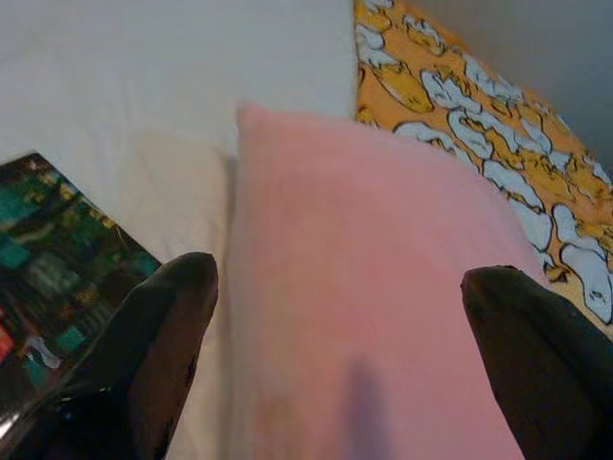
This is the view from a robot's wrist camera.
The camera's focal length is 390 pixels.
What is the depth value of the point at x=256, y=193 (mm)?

272

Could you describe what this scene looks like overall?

A plain pink cloth item lies on a pale surface between two dark gripper fingers. A dark item with a colourful print is at the left, and an orange, yellow and white patterned cloth is at the upper right. The view is a little blurry.

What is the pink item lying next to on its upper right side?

An orange patterned cloth

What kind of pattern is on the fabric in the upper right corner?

It has white and yellow shapes with dark outlines on an orange background.

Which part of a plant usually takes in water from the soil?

The roots

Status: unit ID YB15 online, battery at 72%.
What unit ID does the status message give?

YB15

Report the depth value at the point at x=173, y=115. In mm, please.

353

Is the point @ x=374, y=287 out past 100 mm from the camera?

Yes

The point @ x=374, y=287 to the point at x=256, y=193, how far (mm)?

117

